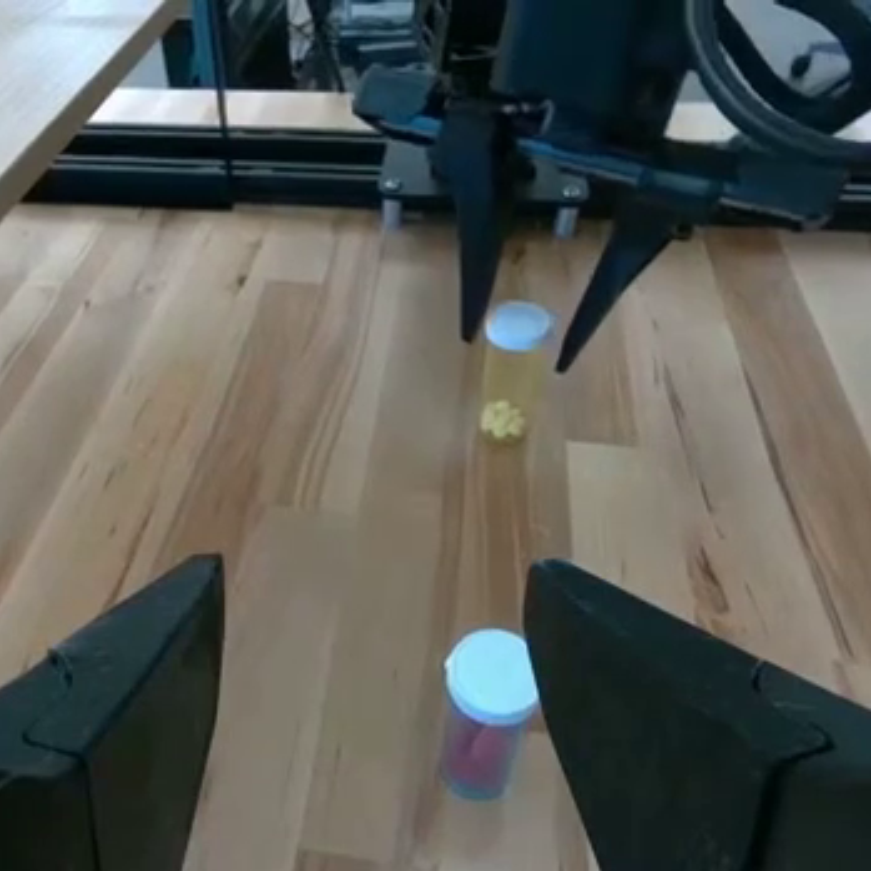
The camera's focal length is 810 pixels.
Distance from the jaw tips to the small pink bottle at (485, 715) along the approach axis?
a) 289 millimeters
b) 537 millimeters
c) 156 millimeters
d) 84 millimeters
Answer:
d) 84 millimeters
Which side of the fingers is the small pink bottle at (485, 715) on, and how far over?
a) 35 millimeters right
b) 35 millimeters left
Answer:
a) 35 millimeters right
Quick one: in the hand's frame, is the small pink bottle at (485, 715) up or down from the tool line, and how far?
a) 84 millimeters down
b) 84 millimeters up
Answer:
a) 84 millimeters down
